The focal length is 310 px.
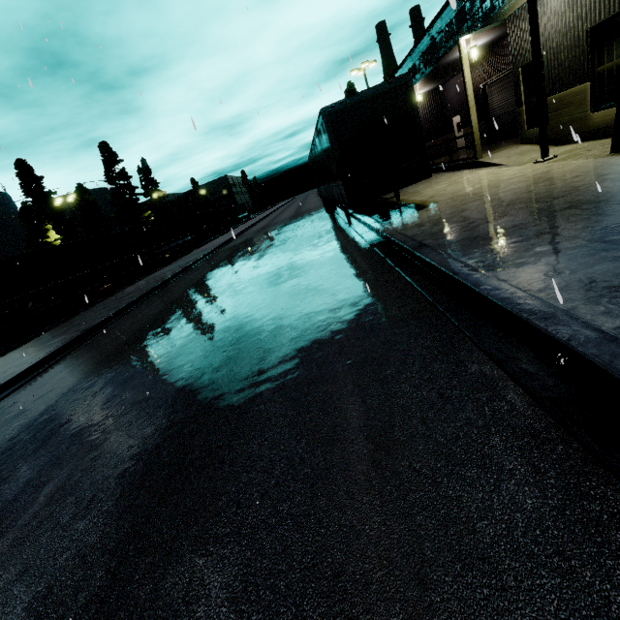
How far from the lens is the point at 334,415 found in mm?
3129

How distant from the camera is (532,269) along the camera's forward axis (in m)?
3.79

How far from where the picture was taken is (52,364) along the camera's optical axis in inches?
386

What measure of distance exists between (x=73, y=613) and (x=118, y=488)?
3.77 ft

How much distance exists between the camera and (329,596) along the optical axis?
5.85 feet

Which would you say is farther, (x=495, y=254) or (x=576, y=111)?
(x=576, y=111)

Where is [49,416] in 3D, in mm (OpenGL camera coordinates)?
(-4982, -2032, -5938)

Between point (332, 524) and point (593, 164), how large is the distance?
957 centimetres

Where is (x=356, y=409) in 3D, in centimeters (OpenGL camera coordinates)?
(46, -99, -309)

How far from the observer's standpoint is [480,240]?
536 centimetres

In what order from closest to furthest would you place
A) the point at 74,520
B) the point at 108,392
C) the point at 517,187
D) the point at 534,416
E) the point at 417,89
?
the point at 534,416 → the point at 74,520 → the point at 108,392 → the point at 517,187 → the point at 417,89

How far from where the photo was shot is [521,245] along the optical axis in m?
4.55

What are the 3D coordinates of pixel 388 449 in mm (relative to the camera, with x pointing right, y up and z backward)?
(646, -1137, -2535)

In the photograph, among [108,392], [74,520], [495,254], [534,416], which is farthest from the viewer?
[108,392]

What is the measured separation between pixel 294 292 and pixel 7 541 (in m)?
5.87

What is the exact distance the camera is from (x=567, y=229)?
4.50m

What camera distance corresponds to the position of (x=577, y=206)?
203 inches

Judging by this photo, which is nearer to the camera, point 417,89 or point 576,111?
point 576,111

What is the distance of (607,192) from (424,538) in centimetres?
646

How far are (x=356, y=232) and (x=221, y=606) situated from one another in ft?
36.2

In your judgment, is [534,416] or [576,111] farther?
[576,111]

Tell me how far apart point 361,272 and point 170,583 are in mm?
5973

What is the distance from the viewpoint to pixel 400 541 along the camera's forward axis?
1.91m
